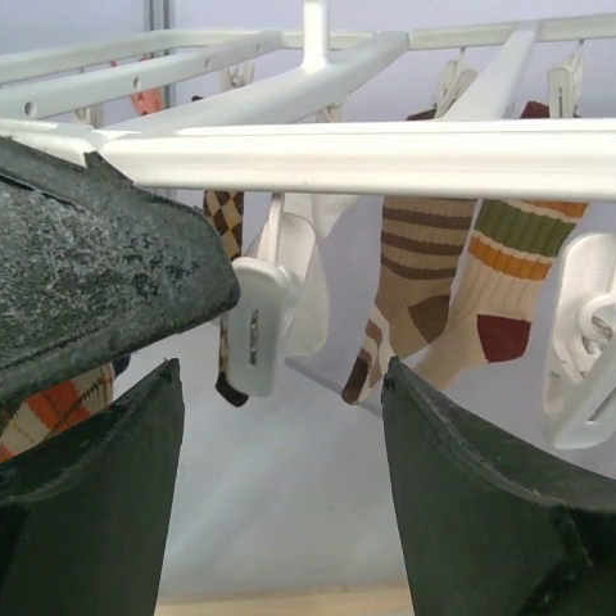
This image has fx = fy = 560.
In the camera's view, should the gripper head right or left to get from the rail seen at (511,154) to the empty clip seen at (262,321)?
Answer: left
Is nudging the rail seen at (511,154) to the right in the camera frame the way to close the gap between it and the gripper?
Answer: no
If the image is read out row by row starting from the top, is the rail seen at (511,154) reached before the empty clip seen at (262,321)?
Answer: yes
